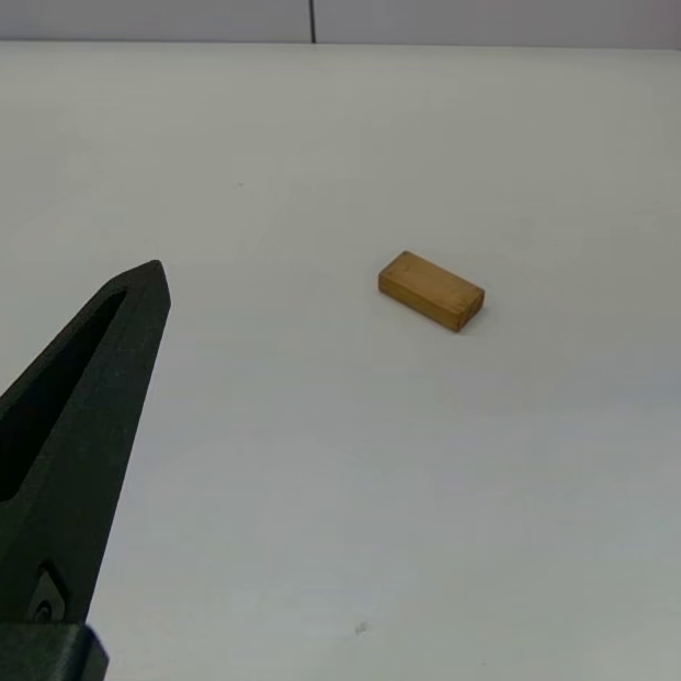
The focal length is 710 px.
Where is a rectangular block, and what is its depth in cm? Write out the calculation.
Location: (431, 290)
Opposite edges: (386, 266), (475, 314)
Span in pixels = √((475 - 386)² + (314 - 266)²) = 101 px
Real span ≈ 6.3 cm
Depth = focal length · real span / span in pixels = 710 · 6.3 / 101 = 44.3 cm
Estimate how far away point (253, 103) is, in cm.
63.4
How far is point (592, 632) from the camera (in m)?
0.296
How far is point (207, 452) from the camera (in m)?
0.363
